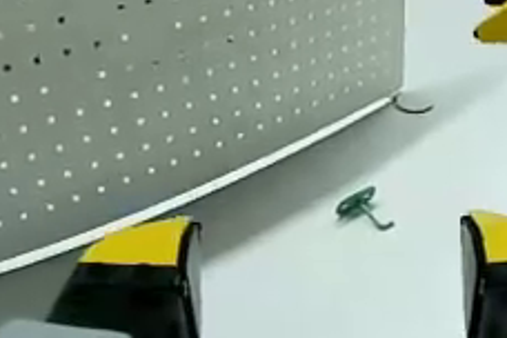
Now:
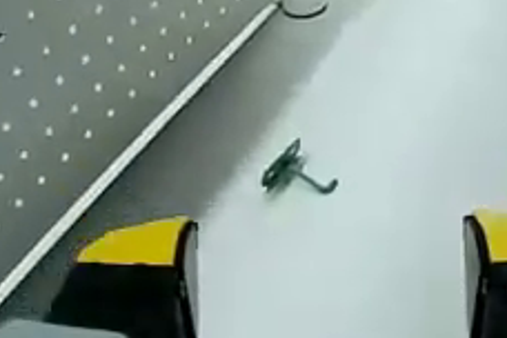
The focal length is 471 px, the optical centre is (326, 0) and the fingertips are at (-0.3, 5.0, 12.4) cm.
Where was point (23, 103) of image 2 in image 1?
[158, 111]
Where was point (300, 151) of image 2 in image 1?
[373, 197]
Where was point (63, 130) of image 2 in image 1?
[179, 142]
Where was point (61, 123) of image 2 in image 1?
[179, 137]
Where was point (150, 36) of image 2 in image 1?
[284, 90]
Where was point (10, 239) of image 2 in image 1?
[88, 213]
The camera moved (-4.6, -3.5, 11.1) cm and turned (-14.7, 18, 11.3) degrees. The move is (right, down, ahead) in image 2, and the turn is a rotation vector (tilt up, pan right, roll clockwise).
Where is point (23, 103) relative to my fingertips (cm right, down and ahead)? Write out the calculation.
In image 1: (158, 111)
Lens distortion: too large to triangulate
Depth by eye: about 24.9 cm
Right of the camera: about -19.3 cm
Down from the camera: about 6.5 cm
From the fingertips = (right, down, depth) - fingertips = (-19.3, 6.5, 24.9) - (-0.3, 5.0, 12.4) = (-19.0, 1.5, 12.5) cm
Is that point where the fingertips would close? no
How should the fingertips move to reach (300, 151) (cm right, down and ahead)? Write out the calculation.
In image 1: (373, 197)
Lens distortion: too large to triangulate
Depth by eye: about 34.3 cm
Right of the camera: about -2.0 cm
Down from the camera: about 11.4 cm
From the fingertips = (right, down, depth) - fingertips = (-2.0, 11.4, 34.3) - (-0.3, 5.0, 12.4) = (-1.7, 6.4, 21.9) cm
Is that point where the fingertips would close? no
